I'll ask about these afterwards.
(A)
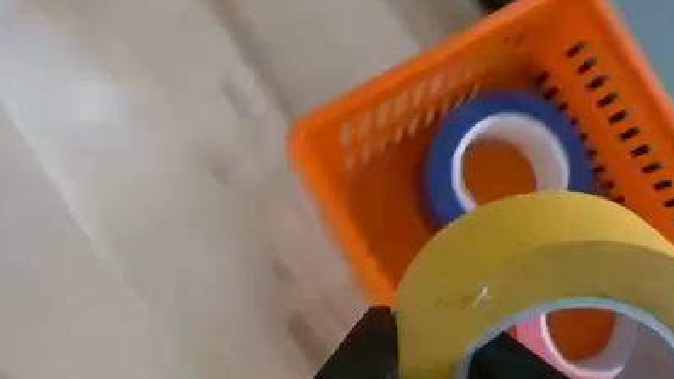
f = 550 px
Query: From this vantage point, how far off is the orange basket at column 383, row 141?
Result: About 21.2 cm from the camera.
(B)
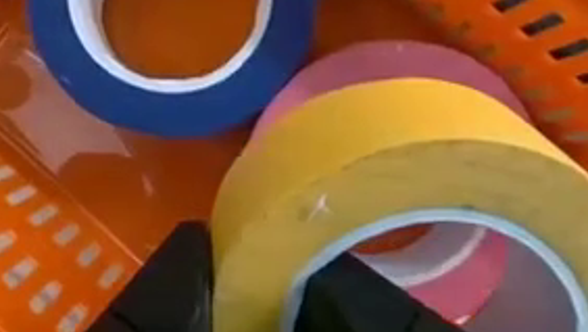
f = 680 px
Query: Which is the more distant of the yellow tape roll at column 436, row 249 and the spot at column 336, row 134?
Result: The yellow tape roll at column 436, row 249 lies farther out.
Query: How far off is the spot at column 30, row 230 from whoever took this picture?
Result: That's 14.2 cm.
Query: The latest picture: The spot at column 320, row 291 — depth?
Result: Around 8.3 cm.
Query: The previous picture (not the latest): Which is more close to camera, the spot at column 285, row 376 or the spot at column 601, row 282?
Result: That's the spot at column 601, row 282.
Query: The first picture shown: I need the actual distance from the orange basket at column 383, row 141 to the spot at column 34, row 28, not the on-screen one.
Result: Somewhere around 14.2 cm.
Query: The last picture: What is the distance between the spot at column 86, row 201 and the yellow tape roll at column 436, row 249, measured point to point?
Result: My estimate is 9.2 cm.
